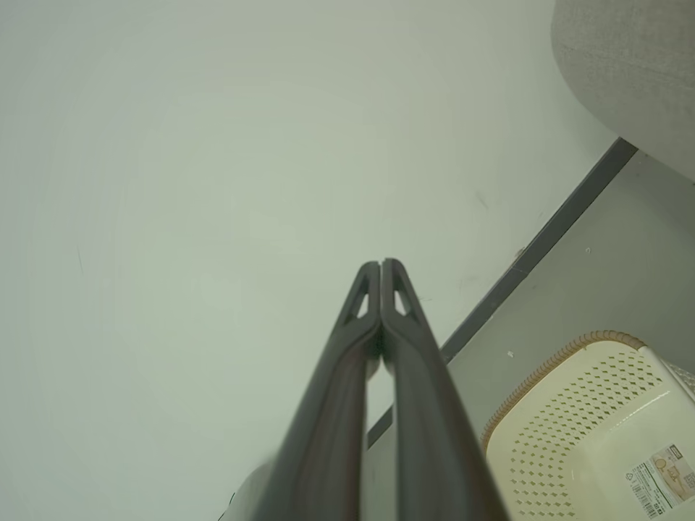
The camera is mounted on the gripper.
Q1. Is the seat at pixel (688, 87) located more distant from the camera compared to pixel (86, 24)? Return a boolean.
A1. False

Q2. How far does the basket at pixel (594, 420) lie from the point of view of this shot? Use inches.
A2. 17.9 inches

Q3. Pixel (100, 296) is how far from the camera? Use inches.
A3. 28.1 inches

